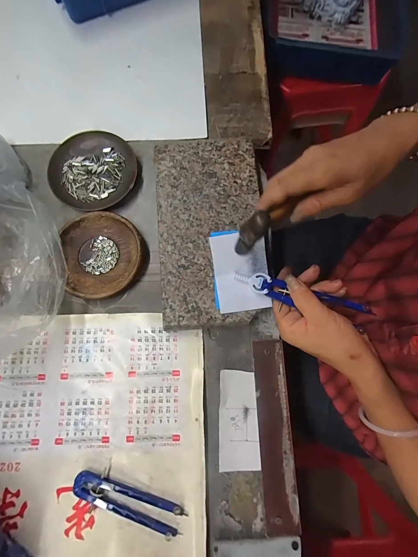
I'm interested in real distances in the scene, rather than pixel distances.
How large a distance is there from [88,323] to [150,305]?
0.079 metres

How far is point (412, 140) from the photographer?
236mm

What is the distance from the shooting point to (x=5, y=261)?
33.8cm

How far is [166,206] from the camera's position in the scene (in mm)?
330

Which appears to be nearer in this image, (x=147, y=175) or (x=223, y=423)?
(x=223, y=423)

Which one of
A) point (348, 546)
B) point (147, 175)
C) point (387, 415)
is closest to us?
point (387, 415)

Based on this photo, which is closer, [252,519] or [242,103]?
[252,519]

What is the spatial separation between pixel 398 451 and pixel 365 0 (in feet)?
2.981

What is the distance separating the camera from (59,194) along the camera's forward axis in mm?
343

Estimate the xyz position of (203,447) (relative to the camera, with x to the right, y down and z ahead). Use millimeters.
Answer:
(-7, 190, 289)

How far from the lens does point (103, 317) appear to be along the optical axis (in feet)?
1.061

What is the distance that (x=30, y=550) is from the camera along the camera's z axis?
0.277 metres

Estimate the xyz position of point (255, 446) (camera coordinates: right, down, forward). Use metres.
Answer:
(0.054, 0.195, 0.298)

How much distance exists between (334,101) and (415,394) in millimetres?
648

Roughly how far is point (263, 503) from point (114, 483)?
16.7cm

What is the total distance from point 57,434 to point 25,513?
8.4 centimetres

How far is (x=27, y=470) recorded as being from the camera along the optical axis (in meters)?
0.292

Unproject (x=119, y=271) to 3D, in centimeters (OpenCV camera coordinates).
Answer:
(-11.5, -1.0, 33.1)

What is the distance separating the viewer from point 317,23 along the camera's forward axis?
59.5 centimetres

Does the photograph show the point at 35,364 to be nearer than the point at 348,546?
Yes

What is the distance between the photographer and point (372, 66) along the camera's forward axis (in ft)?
1.698

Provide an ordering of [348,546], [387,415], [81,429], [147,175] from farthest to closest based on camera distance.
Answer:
[348,546] → [147,175] → [81,429] → [387,415]

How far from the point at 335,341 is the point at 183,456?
0.211 m
